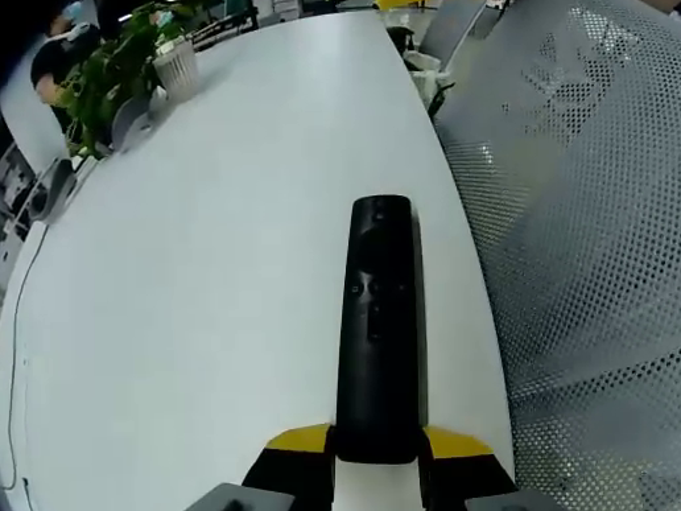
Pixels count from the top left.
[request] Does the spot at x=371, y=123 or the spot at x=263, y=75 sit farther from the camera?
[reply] the spot at x=263, y=75
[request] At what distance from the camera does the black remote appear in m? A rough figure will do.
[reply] 0.12 m
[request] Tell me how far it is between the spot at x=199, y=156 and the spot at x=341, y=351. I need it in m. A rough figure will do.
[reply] 0.28 m
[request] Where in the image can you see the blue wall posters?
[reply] I can't spot any blue wall posters.
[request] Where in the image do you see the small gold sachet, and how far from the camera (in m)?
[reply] This image doesn't seem to have a small gold sachet in it.
